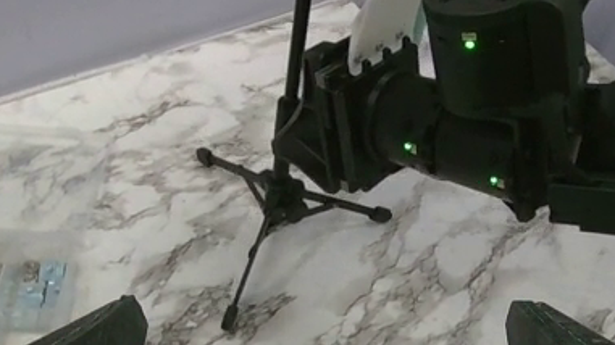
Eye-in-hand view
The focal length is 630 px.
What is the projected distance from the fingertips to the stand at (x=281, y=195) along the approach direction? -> About 29 centimetres, forward only.
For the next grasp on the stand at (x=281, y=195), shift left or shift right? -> Confirmed: left.
